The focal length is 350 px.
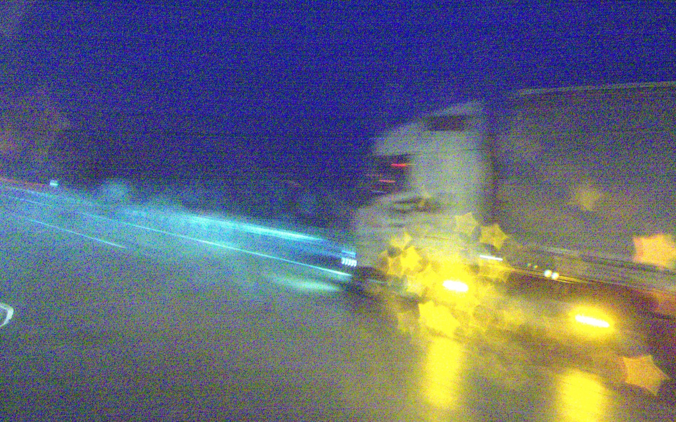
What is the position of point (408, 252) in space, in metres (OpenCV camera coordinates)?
(1.32, 0.58, 6.60)

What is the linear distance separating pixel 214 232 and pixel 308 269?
33.1ft

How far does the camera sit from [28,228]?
1073 cm

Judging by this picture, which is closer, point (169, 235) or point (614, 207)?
point (614, 207)

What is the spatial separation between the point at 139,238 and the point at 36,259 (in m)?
5.41

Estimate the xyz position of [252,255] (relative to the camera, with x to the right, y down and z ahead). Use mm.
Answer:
(-3032, 1183, 12187)

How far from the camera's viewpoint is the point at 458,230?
6140mm

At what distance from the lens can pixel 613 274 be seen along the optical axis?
499 centimetres

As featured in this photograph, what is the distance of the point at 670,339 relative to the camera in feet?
15.0

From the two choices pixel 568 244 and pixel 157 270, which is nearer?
pixel 568 244

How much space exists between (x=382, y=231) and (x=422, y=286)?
1.24 metres

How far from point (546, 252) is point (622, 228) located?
1.01 metres

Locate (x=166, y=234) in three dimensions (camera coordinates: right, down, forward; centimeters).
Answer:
(-748, 56, 1502)

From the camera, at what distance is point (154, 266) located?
7.52 meters

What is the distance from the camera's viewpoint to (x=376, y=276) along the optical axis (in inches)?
267

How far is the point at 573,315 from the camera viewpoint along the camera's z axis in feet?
17.2

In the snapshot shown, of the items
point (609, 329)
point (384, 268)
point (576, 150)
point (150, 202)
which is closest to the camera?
point (609, 329)

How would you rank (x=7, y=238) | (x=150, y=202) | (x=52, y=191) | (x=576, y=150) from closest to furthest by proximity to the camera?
(x=576, y=150)
(x=7, y=238)
(x=150, y=202)
(x=52, y=191)

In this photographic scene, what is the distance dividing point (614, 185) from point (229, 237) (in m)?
16.2

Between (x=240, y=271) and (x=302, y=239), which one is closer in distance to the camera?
(x=240, y=271)

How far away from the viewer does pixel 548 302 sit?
537cm

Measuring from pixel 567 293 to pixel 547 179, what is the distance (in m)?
1.72

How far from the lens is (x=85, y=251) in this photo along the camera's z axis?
8.28 metres
